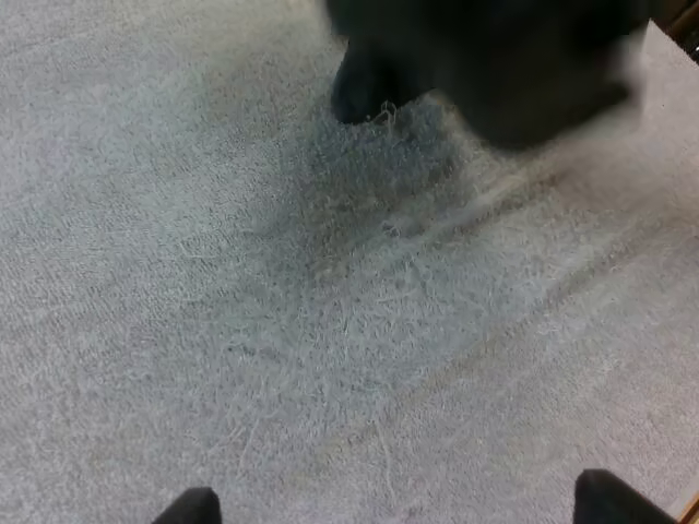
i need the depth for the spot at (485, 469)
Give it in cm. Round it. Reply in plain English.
I'd say 36 cm.
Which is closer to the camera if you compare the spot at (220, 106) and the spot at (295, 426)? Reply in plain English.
The spot at (295, 426) is closest.
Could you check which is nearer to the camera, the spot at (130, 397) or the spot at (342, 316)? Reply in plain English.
The spot at (130, 397), it seems.
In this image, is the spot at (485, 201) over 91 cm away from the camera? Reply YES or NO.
NO
